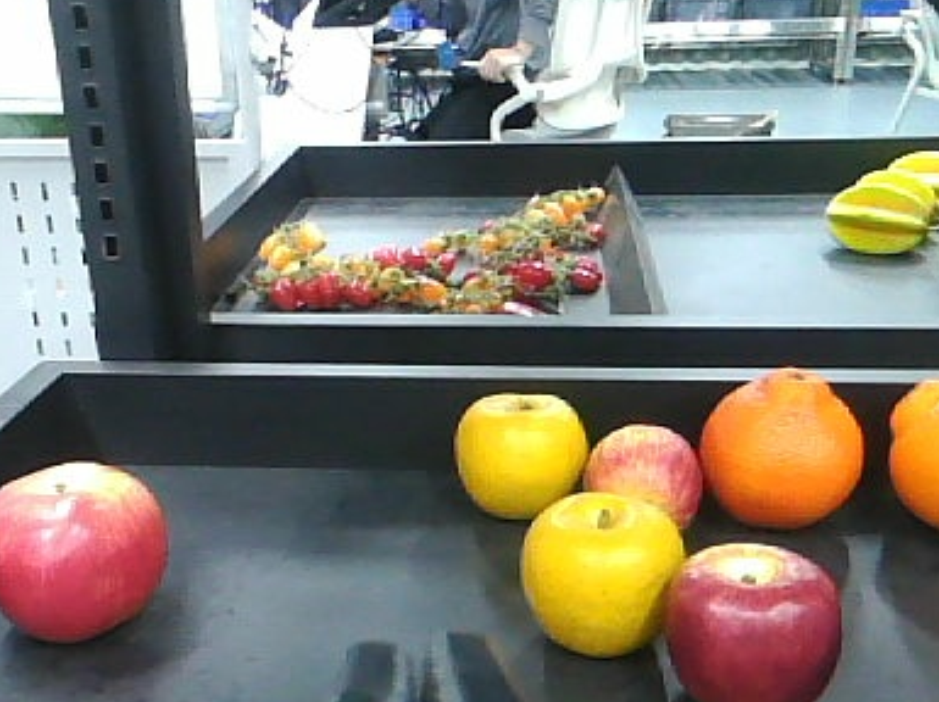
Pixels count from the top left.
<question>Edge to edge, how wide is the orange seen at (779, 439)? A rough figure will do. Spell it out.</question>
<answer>Ninety-three millimetres.</answer>
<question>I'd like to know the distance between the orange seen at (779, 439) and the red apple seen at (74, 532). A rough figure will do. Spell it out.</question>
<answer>Four hundred one millimetres.</answer>
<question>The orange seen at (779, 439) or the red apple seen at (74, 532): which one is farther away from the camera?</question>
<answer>The orange.</answer>
